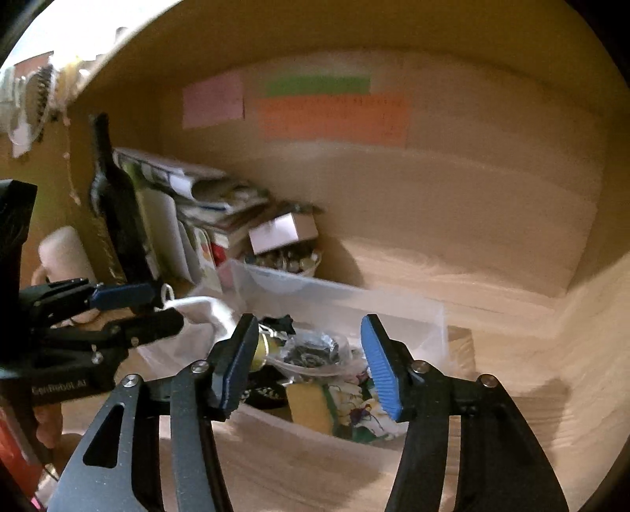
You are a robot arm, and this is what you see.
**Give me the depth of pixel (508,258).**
Somewhere near 25.7 cm.

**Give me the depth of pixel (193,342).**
Somewhere near 18.4 cm.

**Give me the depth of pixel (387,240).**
Somewhere near 32.9 cm.

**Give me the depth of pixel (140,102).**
Somewhere near 31.2 cm.

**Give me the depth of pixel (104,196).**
Somewhere near 20.9 cm.

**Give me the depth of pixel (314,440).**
Somewhere near 12.3 cm.

